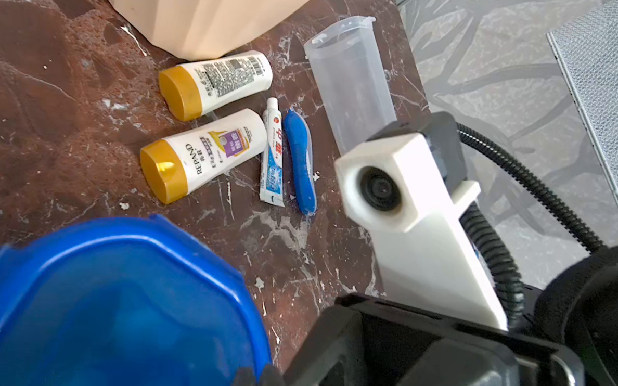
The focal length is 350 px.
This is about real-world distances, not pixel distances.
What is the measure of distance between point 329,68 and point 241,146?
7.12 inches

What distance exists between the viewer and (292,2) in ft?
0.832

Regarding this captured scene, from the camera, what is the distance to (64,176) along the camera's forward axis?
0.201 m

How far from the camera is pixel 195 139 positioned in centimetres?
25.8

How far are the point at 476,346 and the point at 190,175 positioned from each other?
19.5 cm

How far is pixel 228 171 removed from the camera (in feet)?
1.002

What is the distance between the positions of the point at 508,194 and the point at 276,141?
562 mm

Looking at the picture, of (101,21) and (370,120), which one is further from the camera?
(370,120)

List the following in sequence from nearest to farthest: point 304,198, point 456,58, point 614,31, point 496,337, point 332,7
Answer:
point 496,337, point 304,198, point 332,7, point 614,31, point 456,58

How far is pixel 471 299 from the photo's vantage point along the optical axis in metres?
0.149

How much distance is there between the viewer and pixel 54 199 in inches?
7.64

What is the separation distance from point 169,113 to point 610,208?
2.307 feet

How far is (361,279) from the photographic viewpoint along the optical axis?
0.410 meters

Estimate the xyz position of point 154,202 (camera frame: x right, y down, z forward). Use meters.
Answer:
(-0.115, 0.006, 0.244)

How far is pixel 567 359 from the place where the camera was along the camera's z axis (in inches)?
5.12

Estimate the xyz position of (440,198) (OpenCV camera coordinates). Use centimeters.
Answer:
(4.6, 0.2, 13.6)

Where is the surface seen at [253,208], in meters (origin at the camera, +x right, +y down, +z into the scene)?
(-0.053, 0.013, 0.316)

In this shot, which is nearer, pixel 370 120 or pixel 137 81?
pixel 137 81

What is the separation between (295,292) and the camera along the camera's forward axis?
0.328 m

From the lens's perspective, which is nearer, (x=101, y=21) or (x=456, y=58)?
(x=101, y=21)

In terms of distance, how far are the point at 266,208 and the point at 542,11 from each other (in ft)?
2.179

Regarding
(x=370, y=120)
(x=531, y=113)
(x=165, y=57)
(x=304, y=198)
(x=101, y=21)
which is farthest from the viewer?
(x=531, y=113)

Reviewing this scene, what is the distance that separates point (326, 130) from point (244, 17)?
0.684 feet
